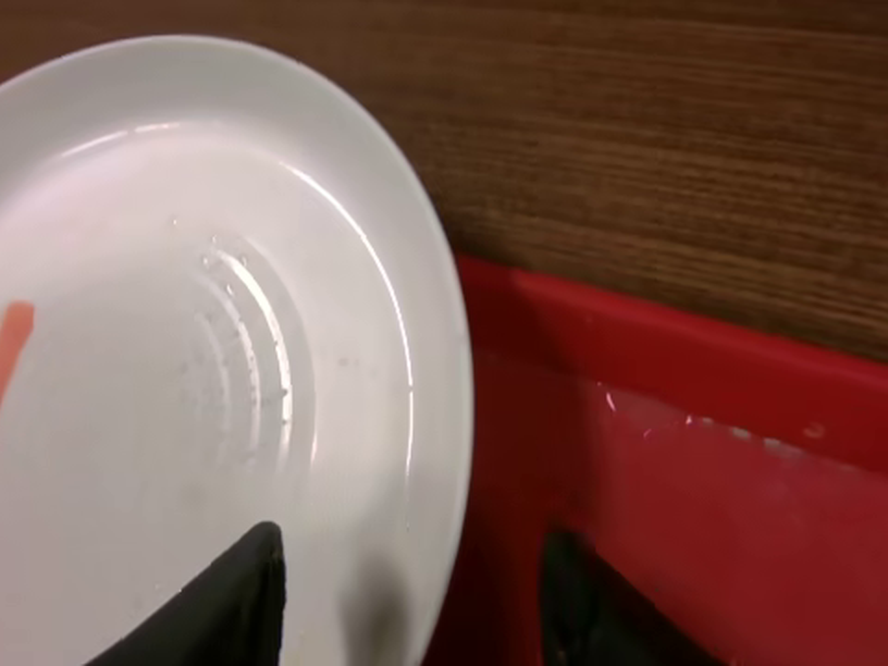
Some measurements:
Does the ray from the fingers go within 4.9 centimeters of the red tray near (814, 548)? Answer: No
Estimate how far the round white glossy plate near (148, 361) sits to the left or right of the gripper tips. Answer: The left-right offset of the round white glossy plate near (148, 361) with respect to the end effector is 6.4 centimeters to the left.
Along the approach direction, how far is the round white glossy plate near (148, 361) past the fingertips? Answer: Looking down the gripper's axis, the fingertips are behind the round white glossy plate near (148, 361) by 5.6 centimeters.
What vertical jog, in the gripper's own frame, puts the fingertips in line with the round white glossy plate near (148, 361)? Answer: In the tool frame, the up-or-down offset from the tool line to the round white glossy plate near (148, 361) is 0.4 centimeters up.
